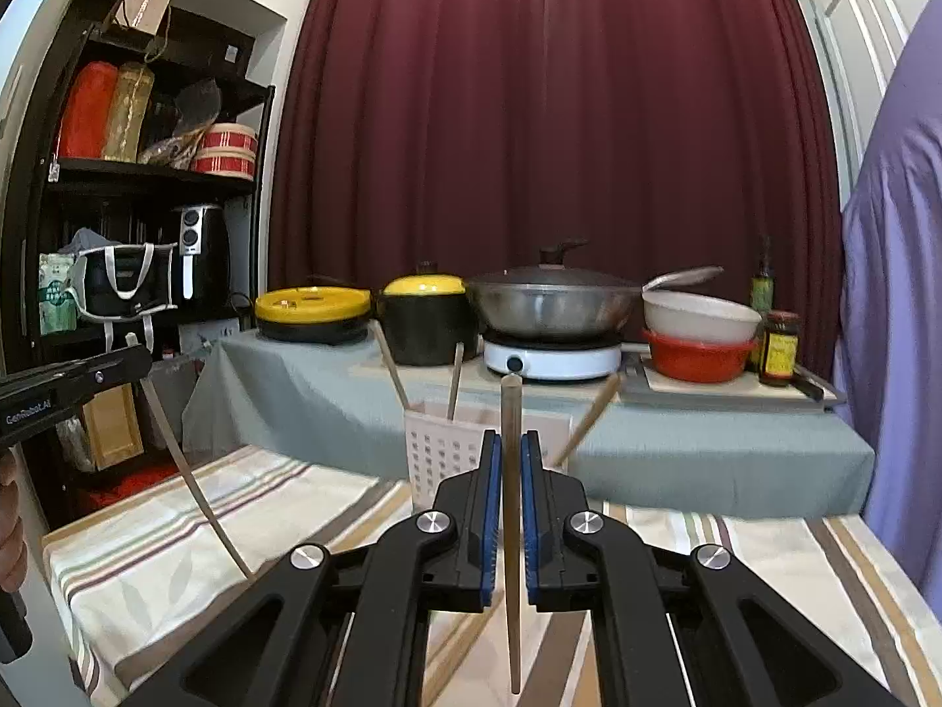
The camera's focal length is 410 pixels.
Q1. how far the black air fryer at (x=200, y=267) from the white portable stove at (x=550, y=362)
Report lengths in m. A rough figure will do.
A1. 0.98 m

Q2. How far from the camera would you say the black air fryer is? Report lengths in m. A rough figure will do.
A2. 0.86 m

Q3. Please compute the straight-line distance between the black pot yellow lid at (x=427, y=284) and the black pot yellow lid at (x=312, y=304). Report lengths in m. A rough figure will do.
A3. 0.30 m

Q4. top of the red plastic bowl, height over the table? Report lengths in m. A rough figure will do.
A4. 0.20 m

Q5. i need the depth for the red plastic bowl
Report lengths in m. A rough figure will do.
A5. 0.62 m

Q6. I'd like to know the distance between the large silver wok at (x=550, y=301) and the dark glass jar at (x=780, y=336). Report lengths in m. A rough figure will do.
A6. 0.40 m

